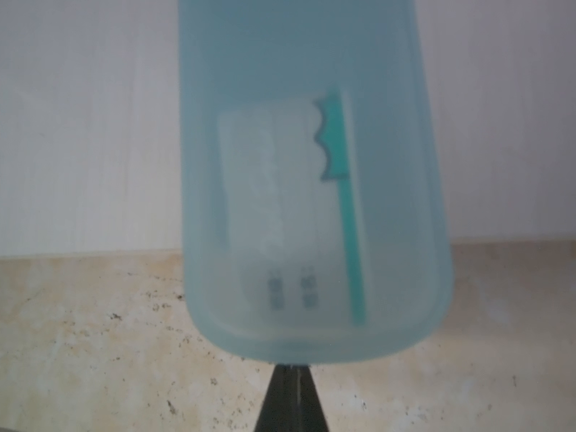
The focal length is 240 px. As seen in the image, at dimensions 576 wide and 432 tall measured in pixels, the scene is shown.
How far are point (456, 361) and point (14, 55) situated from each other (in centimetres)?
27.0

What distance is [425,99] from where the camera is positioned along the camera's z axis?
0.081m

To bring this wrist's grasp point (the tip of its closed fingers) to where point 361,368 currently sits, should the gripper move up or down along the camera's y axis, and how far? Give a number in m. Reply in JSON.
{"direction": "down", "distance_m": 0.024}

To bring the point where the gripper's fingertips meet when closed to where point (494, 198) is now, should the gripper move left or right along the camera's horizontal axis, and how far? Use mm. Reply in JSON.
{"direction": "right", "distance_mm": 60}

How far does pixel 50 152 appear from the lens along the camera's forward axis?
115mm

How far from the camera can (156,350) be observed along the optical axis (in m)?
0.159

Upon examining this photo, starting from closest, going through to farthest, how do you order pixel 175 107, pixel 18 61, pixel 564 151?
pixel 564 151
pixel 175 107
pixel 18 61

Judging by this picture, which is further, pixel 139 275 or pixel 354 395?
pixel 139 275

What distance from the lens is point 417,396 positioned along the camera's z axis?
0.123 meters

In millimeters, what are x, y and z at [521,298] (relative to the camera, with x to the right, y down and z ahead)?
(119, 40, 120)

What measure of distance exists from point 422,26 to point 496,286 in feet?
0.393

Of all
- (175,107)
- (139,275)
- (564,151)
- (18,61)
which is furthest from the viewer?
(139,275)

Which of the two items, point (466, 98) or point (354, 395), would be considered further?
point (354, 395)

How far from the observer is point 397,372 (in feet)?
0.415

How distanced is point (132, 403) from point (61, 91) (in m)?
0.177

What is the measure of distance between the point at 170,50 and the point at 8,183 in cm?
9.8

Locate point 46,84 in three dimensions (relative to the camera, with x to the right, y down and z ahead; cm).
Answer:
(-11.6, -5.9, 12.1)

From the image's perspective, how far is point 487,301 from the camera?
0.123 metres

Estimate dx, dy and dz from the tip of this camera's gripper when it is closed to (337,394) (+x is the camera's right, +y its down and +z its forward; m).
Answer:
(0.026, 0.039, 0.039)

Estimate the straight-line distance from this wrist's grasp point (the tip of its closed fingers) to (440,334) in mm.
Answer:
86

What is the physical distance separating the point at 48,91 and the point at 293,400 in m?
0.165

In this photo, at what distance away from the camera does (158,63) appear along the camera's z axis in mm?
108

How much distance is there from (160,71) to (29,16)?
88 millimetres

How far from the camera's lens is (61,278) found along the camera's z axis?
0.608 feet

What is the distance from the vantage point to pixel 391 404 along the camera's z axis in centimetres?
12.5

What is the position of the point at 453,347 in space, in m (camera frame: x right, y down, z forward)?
(0.087, 0.065, 0.123)

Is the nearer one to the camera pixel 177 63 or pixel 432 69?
pixel 432 69
